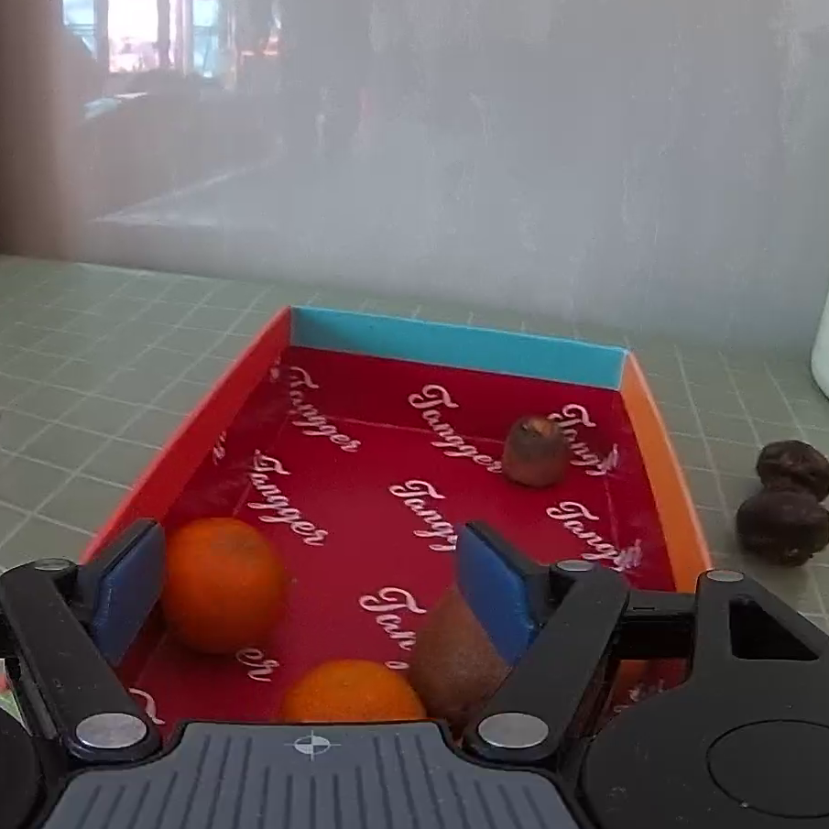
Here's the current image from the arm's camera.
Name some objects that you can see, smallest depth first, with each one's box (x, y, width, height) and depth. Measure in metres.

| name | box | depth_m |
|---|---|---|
| orange fruit | [280, 660, 146, 63] | 0.155 |
| dark brown walnut | [408, 588, 101, 149] | 0.158 |
| orange fruit | [161, 518, 128, 136] | 0.182 |
| dark brown walnut | [502, 415, 66, 73] | 0.280 |
| red tray | [89, 308, 621, 425] | 0.313 |

